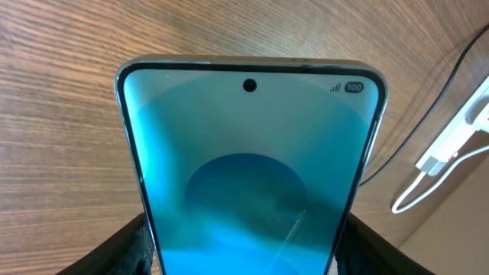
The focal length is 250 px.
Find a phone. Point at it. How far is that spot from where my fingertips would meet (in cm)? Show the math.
Where the fingertips would meet: pixel (242, 225), depth ≈ 9.5 cm
Phone: pixel (252, 128), depth ≈ 6.6 cm
Forward = object depth − fingertip depth = 6.6 − 9.5 = -2.9 cm
Right of the fingertips ≈ 0.3 cm
Down from the fingertips ≈ -3.6 cm
Distance = √(forward² + right² + down²) = √((-2.9)² + 0.3² + (-3.6)²) = 4.6 cm
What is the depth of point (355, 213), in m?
0.418
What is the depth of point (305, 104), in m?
0.062
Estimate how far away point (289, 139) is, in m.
0.067
